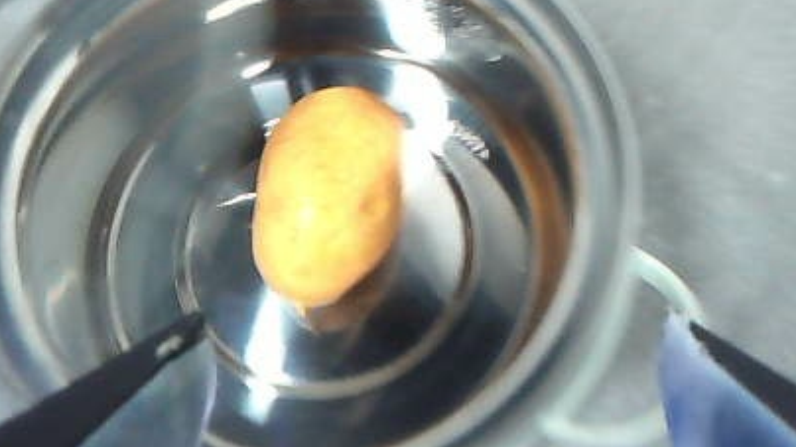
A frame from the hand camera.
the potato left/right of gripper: Left
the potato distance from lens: 0.334 m
